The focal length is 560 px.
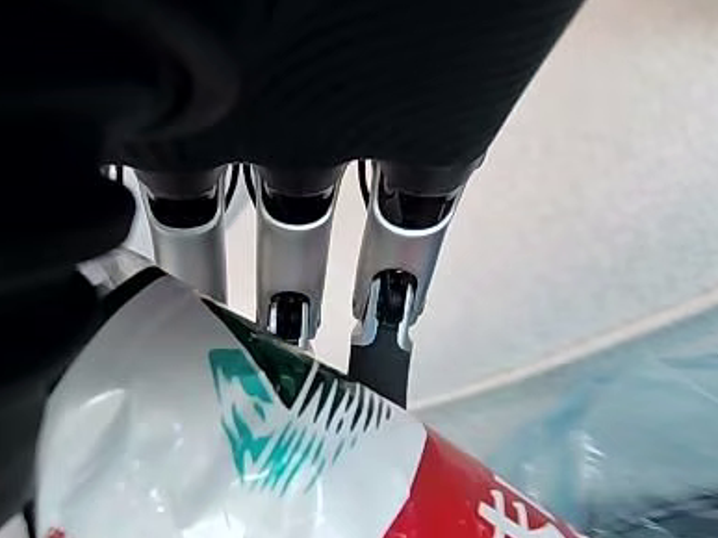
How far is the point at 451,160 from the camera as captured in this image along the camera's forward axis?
8.4cm

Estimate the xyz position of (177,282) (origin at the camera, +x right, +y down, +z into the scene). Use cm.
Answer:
(-2.9, 0.2, 8.6)

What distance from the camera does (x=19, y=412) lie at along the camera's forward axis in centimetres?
5.3

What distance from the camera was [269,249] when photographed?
0.13 m

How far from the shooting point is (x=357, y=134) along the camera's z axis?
0.07 metres

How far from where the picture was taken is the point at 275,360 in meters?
0.08

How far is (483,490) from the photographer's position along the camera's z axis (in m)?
0.09

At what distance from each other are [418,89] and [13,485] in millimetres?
63

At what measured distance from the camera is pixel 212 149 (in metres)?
0.07

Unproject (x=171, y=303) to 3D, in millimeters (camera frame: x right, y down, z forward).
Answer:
(-28, 5, 82)

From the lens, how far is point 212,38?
50 millimetres

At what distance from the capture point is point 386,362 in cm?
14.2

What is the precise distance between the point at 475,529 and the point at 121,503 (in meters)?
0.05

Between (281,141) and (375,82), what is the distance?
13mm

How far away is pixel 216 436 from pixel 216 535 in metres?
0.01

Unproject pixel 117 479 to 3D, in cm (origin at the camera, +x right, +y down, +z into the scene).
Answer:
(-3.2, 2.8, 6.8)

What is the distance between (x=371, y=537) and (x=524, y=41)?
0.06 meters

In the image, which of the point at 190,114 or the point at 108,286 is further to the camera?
the point at 108,286

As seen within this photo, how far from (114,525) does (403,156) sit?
0.204 ft

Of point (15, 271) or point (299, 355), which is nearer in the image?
point (15, 271)

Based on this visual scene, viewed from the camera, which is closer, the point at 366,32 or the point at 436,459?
the point at 366,32
